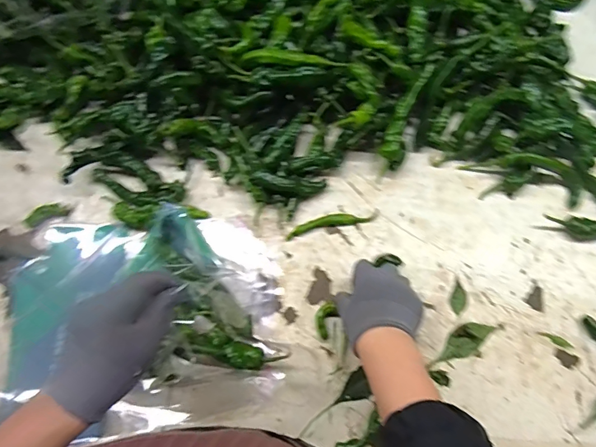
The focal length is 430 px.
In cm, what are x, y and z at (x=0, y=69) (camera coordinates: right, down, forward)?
(-44.6, -23.2, 69.5)

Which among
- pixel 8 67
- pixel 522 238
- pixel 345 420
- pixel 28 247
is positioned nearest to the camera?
pixel 345 420

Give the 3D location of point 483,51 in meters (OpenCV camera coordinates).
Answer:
(0.250, -0.231, 0.564)

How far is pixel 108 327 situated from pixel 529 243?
0.484 metres

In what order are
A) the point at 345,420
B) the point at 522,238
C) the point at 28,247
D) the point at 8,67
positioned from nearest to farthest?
the point at 345,420 → the point at 522,238 → the point at 28,247 → the point at 8,67

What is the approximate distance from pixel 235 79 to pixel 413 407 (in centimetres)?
47.1

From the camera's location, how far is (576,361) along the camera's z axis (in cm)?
48.2

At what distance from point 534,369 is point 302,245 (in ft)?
1.035

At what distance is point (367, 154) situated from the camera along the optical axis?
616 millimetres

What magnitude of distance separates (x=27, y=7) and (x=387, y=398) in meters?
0.726

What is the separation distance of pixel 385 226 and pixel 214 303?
239 mm

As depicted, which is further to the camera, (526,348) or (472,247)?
(472,247)

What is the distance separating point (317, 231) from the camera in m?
0.579

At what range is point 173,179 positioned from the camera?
0.609 metres

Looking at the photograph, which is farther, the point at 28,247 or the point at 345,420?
the point at 28,247

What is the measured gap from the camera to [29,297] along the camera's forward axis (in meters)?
0.583

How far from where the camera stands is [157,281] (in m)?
0.383

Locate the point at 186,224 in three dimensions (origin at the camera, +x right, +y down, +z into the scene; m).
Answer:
(-0.140, 0.002, 0.563)

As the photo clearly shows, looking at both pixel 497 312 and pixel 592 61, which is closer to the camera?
pixel 497 312

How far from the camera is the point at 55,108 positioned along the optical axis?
670 millimetres

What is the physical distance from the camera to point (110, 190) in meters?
0.624

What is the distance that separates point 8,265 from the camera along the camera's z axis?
1.966 feet

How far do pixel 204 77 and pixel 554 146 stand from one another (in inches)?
18.55
